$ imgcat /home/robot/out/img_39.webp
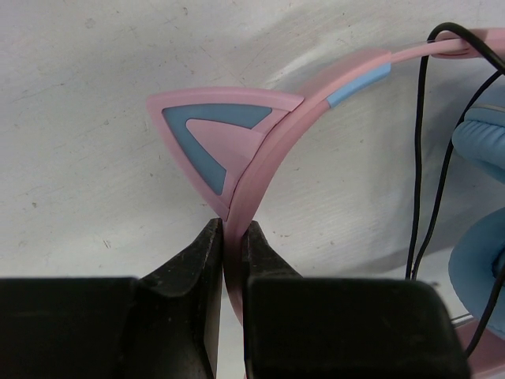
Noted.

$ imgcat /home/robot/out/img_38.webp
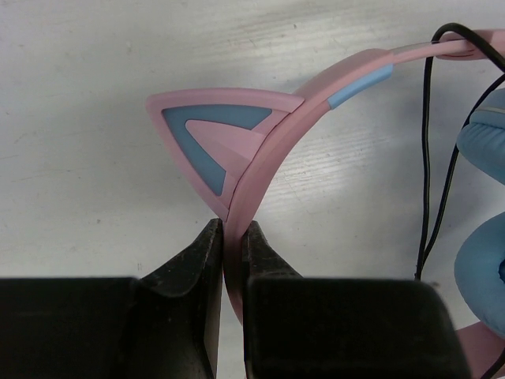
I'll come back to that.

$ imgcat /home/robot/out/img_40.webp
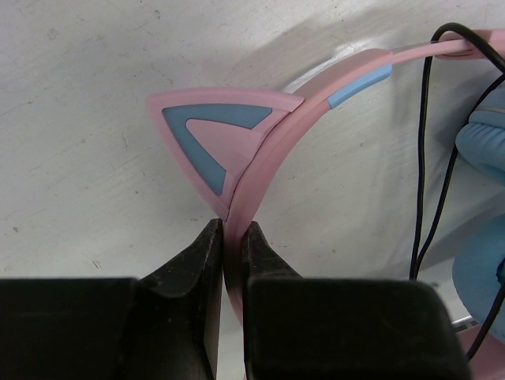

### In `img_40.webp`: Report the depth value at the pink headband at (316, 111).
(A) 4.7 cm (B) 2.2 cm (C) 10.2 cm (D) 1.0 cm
(C)

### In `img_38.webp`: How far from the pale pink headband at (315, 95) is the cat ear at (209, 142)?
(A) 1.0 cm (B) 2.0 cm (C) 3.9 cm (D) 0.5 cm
(C)

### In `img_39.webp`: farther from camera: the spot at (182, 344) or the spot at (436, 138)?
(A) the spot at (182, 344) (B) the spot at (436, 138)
(B)

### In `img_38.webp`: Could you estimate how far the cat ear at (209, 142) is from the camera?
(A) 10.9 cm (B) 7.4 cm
(A)

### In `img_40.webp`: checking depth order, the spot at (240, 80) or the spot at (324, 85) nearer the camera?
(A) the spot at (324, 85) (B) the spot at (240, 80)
(A)

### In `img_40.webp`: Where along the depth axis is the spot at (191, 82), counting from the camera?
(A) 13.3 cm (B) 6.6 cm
(A)

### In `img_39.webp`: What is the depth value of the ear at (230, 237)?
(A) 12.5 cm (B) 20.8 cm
(A)

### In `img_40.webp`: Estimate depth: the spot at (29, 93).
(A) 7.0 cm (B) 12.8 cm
(B)

